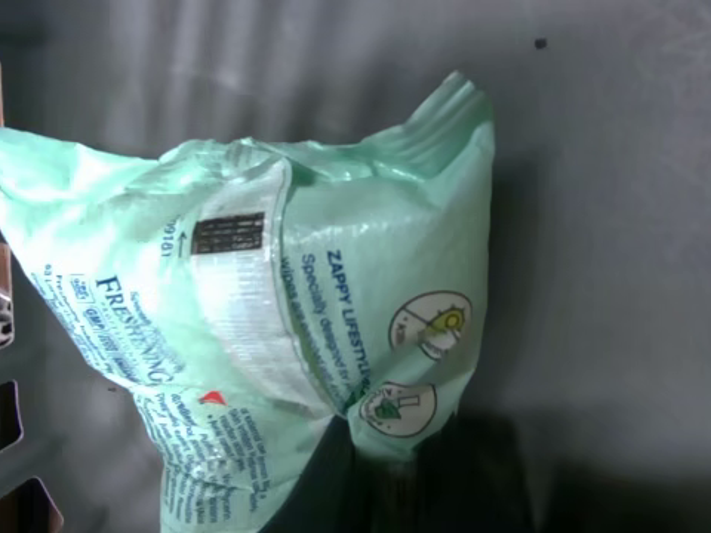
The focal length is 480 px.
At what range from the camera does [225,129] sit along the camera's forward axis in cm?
12.2

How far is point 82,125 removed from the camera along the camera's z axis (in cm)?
13.7

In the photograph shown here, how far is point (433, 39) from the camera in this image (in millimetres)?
91

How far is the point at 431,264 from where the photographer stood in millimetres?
76

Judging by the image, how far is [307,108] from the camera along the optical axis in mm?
110

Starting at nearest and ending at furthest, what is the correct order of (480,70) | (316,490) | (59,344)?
(316,490), (480,70), (59,344)

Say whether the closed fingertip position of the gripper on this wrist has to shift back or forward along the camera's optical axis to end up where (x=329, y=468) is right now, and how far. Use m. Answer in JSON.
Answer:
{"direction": "back", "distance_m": 0.025}

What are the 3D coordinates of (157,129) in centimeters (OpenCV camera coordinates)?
(-5.1, -3.6, 12.9)

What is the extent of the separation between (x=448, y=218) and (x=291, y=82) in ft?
0.186

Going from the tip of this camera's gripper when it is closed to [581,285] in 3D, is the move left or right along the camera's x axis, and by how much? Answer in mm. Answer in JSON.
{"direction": "right", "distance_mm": 35}

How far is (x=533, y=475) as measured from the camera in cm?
10.0

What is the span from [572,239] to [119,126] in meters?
0.118

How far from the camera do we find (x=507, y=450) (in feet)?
0.330

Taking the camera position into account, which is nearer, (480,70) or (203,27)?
(480,70)

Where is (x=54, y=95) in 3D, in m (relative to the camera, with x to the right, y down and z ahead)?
(-0.082, -0.047, 0.138)

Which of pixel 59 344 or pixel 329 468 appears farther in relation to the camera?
pixel 59 344

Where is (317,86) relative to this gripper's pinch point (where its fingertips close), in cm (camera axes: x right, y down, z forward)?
(-1.5, -7.4, 1.2)

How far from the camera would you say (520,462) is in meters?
0.101

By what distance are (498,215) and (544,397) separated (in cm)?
3.8

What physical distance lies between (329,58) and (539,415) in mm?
87

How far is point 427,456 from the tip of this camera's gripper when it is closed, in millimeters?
22

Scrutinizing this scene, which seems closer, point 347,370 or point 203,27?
point 347,370

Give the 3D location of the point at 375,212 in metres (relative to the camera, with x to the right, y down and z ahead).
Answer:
(0.003, -0.008, 0.075)

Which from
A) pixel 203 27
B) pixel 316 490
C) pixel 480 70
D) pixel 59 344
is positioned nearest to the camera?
pixel 316 490

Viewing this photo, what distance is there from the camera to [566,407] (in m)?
0.093

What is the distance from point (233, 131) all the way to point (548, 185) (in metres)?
0.077
